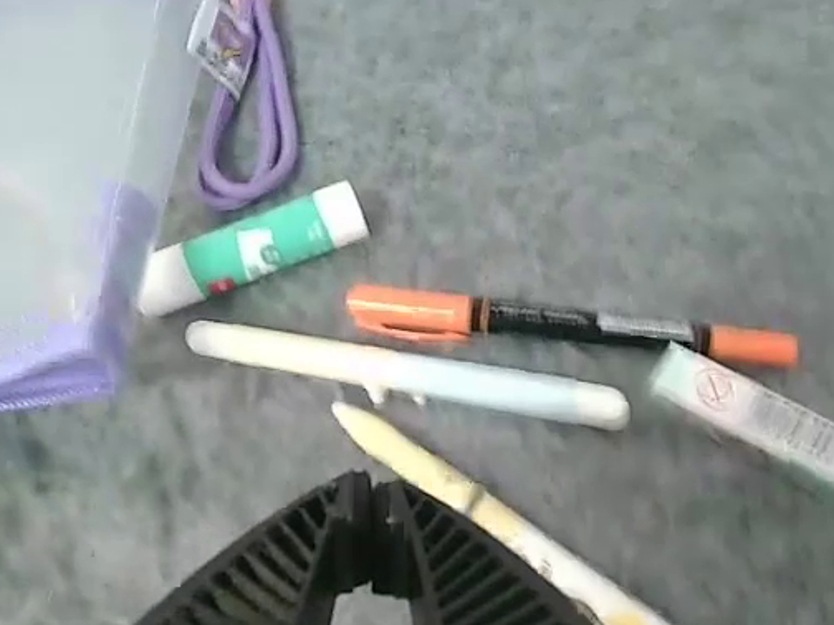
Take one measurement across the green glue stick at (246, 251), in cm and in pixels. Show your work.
True span ~ 1.9 cm
Opposite edges: (235, 222), (257, 277)
Span in the image = sqrt((257 - 235)**2 + (277 - 222)**2) = 59 px
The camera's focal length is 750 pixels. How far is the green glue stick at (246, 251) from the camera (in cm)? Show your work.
Distance from the camera = focal length * true span / span in the image = 750 * 1.9 / 59 = 24.2 cm
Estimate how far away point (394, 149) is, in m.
0.27
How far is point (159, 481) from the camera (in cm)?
24.7
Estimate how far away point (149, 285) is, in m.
0.25
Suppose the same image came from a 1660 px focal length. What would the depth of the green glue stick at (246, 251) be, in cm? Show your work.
Distance from the camera = focal length * true span / span in the image = 1660 * 1.9 / 59 = 53.5 cm
